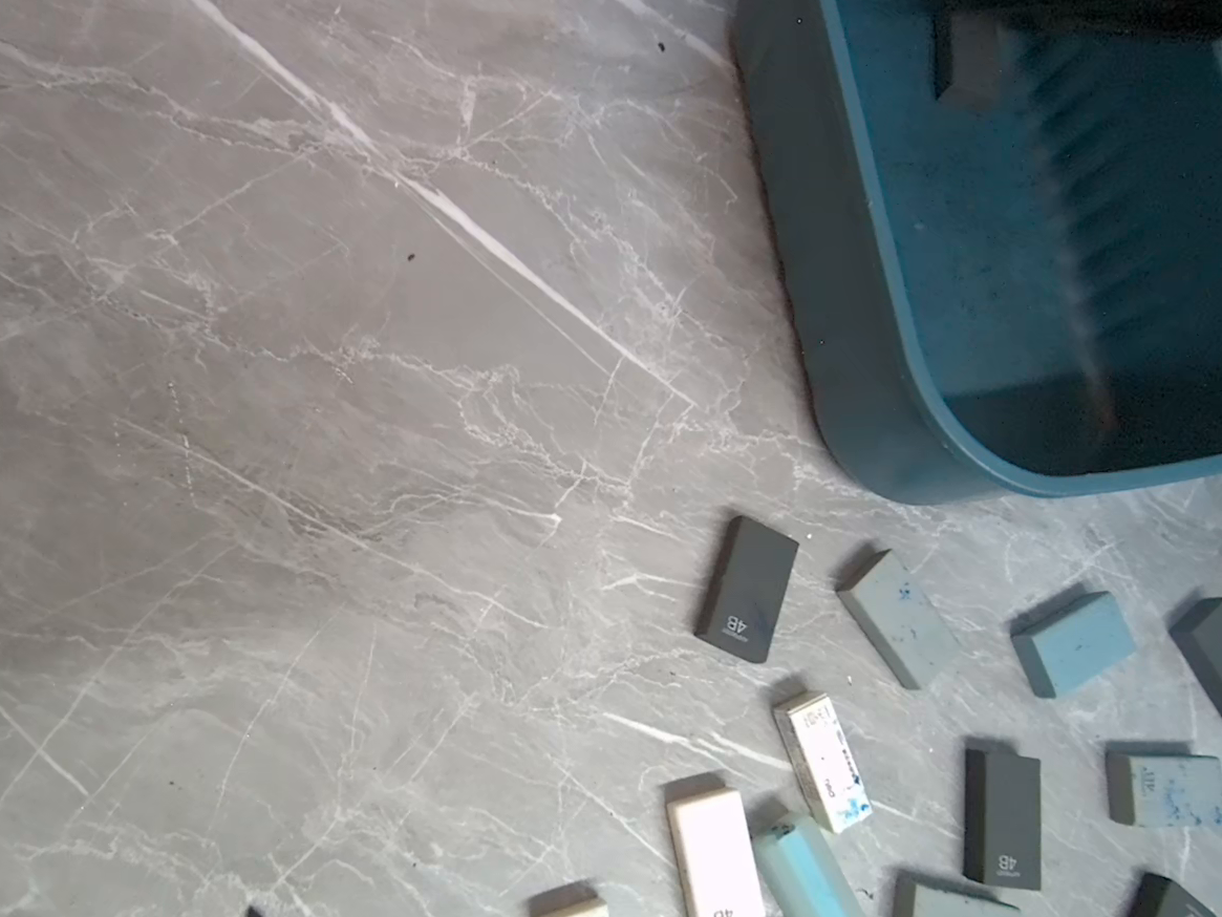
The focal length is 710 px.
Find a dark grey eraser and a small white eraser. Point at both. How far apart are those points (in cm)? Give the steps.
Dark grey eraser: pixel (1215, 641), depth ≈ 28.9 cm
Small white eraser: pixel (711, 829), depth ≈ 23.7 cm
Gap across the image ≈ 22.8 cm
Depth gap = 28.9 - 23.7 = 5.2 cm
Straight-line distance = √(gap across the image² + depth gap²) = √(22.8² + 5.2²) = 23.4 cm
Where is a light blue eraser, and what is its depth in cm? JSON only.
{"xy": [1081, 637], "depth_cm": 27.6}
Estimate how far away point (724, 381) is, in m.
0.273
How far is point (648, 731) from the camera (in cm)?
24.7
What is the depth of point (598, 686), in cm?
24.6
